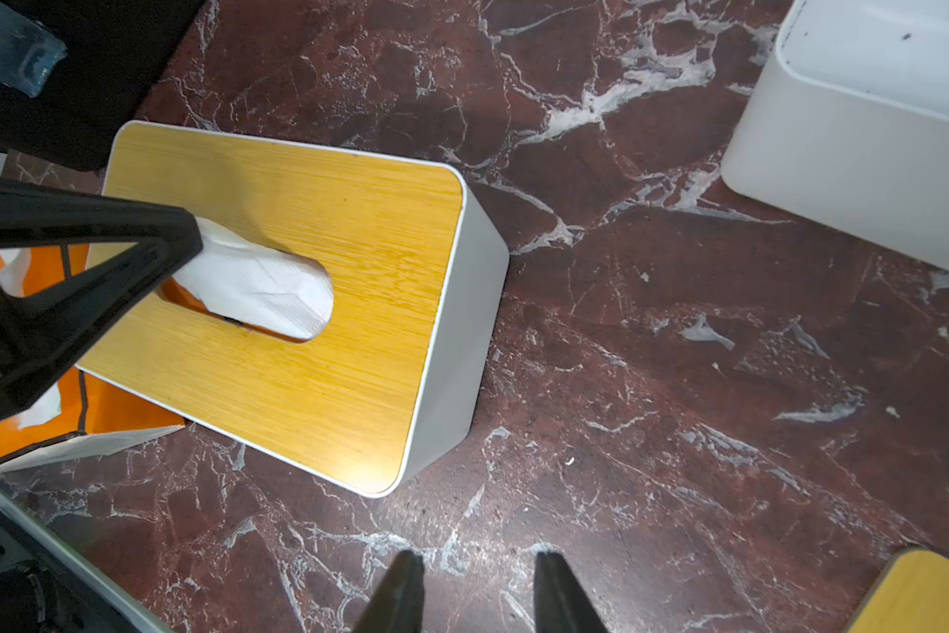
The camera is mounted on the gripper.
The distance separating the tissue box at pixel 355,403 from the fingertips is 0.098 m.
